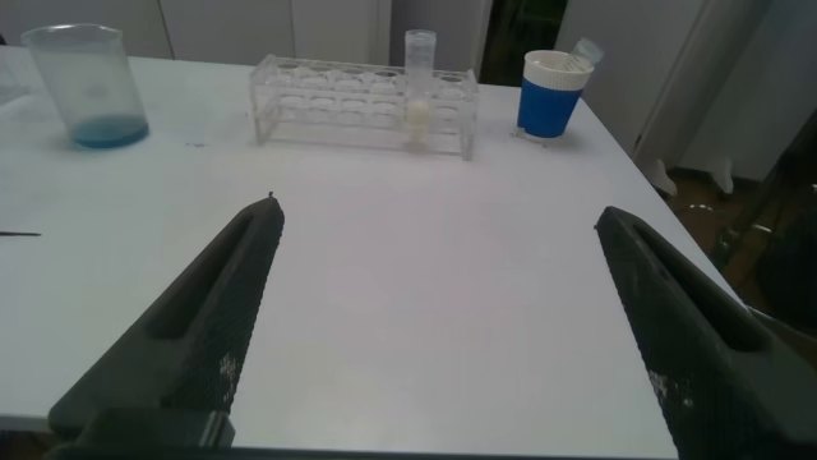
From the camera's view, the space between the test tube at (x=421, y=38) and the cup at (x=557, y=72) lies on which side of the test tube at (x=421, y=38), left or right?

right

If the cup at (x=557, y=72) and the test tube at (x=421, y=38) traded places in a tray, with the cup at (x=557, y=72) moving to where the test tube at (x=421, y=38) is, which way in the image would the cup at (x=557, y=72) move, left or right?

left

